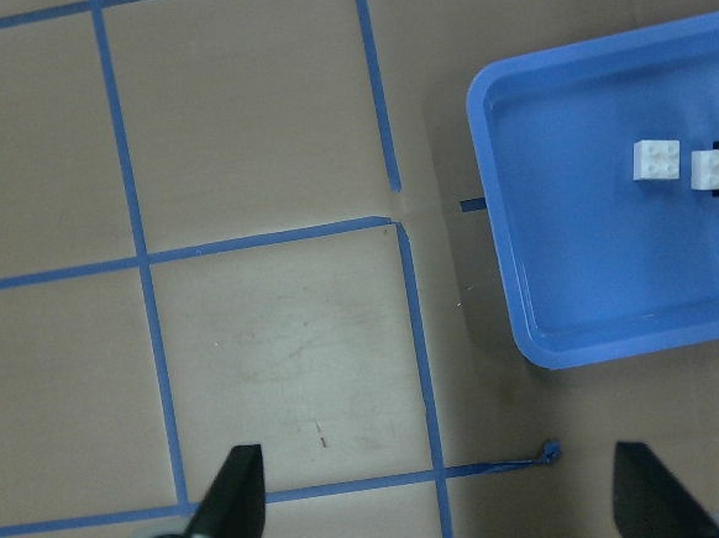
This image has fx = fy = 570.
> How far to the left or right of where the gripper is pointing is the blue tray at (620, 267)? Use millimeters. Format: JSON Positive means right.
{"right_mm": 191}
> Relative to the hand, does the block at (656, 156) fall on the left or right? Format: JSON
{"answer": "right"}
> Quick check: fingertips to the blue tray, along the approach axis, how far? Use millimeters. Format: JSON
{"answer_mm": 361}
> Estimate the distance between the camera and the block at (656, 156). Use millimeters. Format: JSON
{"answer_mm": 498}
